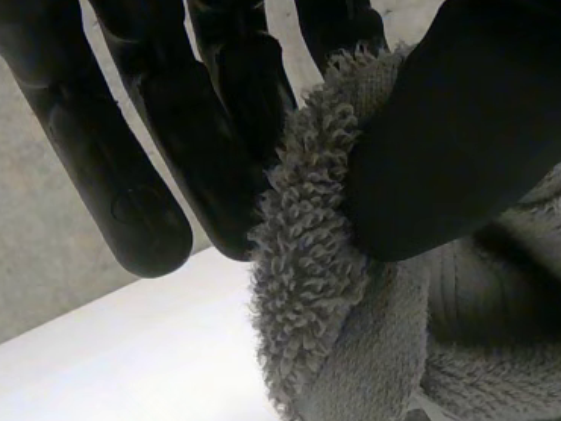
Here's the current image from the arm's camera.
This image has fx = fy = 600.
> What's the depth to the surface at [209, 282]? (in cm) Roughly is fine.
57 cm
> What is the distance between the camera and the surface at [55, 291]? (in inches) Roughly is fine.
25 in
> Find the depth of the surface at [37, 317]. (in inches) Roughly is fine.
25 in
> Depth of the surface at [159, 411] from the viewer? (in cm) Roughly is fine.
37 cm
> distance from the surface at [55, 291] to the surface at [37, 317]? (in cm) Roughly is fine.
3 cm
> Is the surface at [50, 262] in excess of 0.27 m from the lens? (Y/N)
Y
